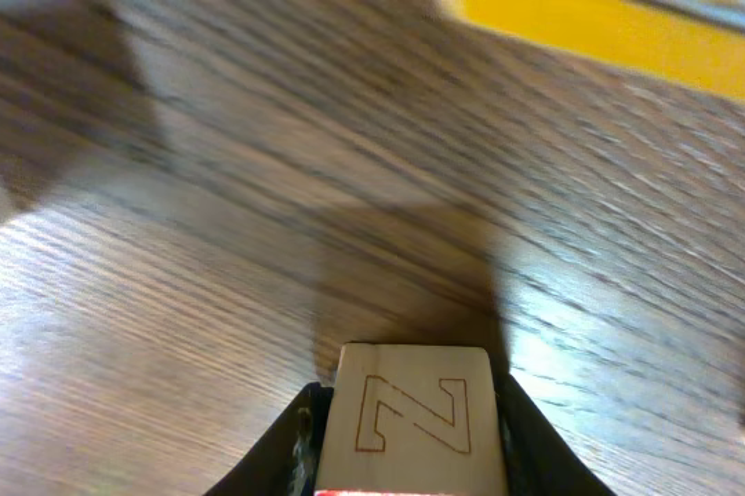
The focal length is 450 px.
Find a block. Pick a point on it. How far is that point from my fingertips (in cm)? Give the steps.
Where the fingertips would meet: pixel (394, 407), depth ~ 9.5 cm
Block: pixel (411, 440), depth ~ 7.0 cm
Forward = object depth - fingertip depth = 7.0 - 9.5 = -2.5 cm
Right of the fingertips ~ 0.3 cm
Down from the fingertips ~ -0.4 cm
Straight-line distance = sqrt(forward**2 + right**2 + down**2) = sqrt((-2.5)**2 + 0.3**2 + (-0.4)**2) = 2.5 cm
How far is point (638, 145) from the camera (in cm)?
6.7
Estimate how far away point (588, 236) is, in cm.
7.5
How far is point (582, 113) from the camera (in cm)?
6.4
